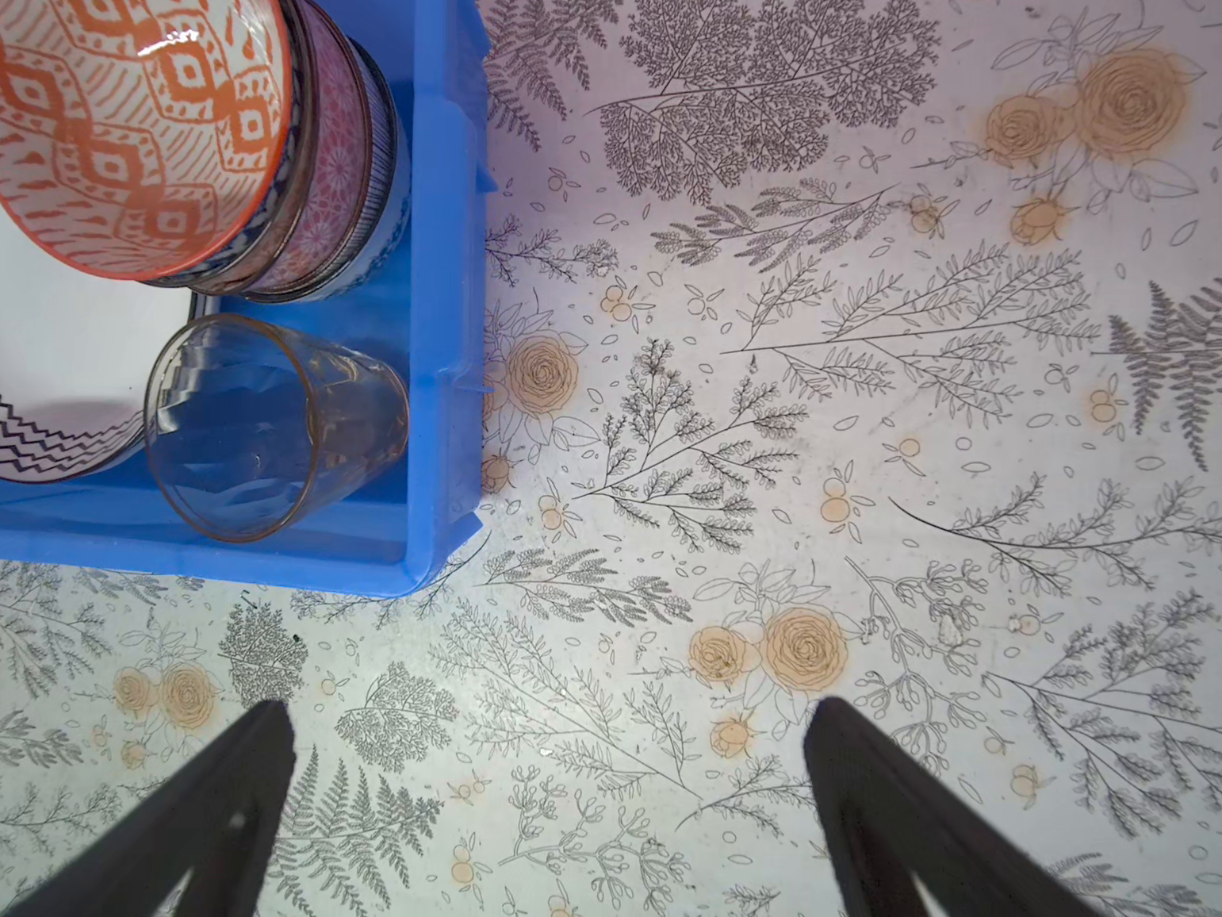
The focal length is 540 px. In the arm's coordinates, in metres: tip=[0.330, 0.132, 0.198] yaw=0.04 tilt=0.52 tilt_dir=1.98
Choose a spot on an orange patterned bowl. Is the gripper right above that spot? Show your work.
Orange patterned bowl: pixel (127, 66)
Spot straight below the gripper: (616, 539)
Offset right in the image ≈ -0.186 m
Offset up in the image ≈ 0.188 m
Image right, in the arm's axes = (cos(yaw), sin(yaw)) = (cos(0.04), sin(0.04)) = (0.999, 0.040)
Image up, in the arm's axes = (-sin(yaw), cos(yaw)) = (-0.040, 0.999)
Move = offset right × image right + offset up × image up = -0.186 × (0.999, 0.040) + 0.188 × (-0.040, 0.999) = (-0.193, 0.180) m
Goal = tip + move = (0.330, 0.132) + (-0.193, 0.180) = (0.137, 0.312) m
Distance to move = √((-0.193)² + 0.180²) = 0.264 m
Lined up (within 0.02 m)? 0.264 ≥ 0.02, so no
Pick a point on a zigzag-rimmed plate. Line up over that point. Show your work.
Zigzag-rimmed plate: pixel (21, 343)
Spot straight below the gripper: (616, 539)
Offset right in the image ≈ -0.348 m
Offset up in the image ≈ 0.102 m
Image right, in the arm's axes = (cos(yaw), sin(yaw)) = (cos(0.04), sin(0.04)) = (0.999, 0.040)
Image up, in the arm's axes = (-sin(yaw), cos(yaw)) = (-0.040, 0.999)
Move = offset right × image right + offset up × image up = -0.348 × (0.999, 0.040) + 0.102 × (-0.040, 0.999) = (-0.352, 0.088) m
Goal = tip + move = (0.330, 0.132) + (-0.352, 0.088) = (-0.022, 0.220) m
Distance to move = √((-0.352)² + 0.088²) = 0.363 m
Already lined up (within 0.02 m)? 0.363 ≥ 0.02, so no
